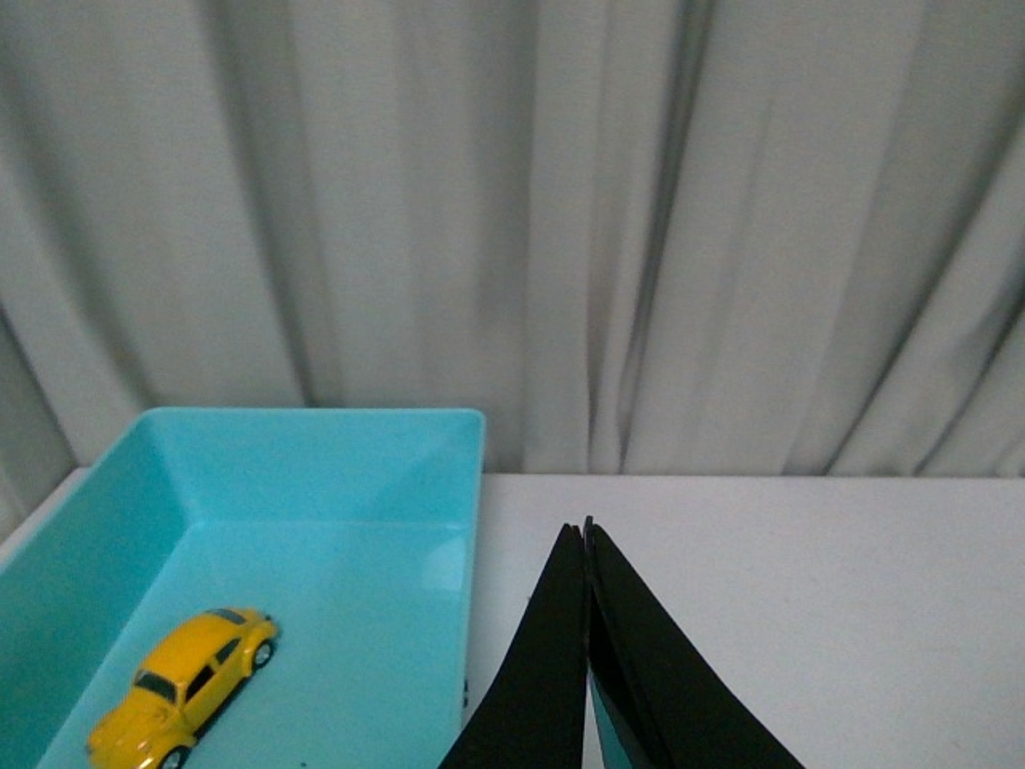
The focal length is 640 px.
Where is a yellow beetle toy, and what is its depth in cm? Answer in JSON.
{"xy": [181, 684], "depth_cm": 33.4}
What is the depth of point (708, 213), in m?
0.40
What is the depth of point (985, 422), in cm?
49.8
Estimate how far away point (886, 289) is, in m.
0.45
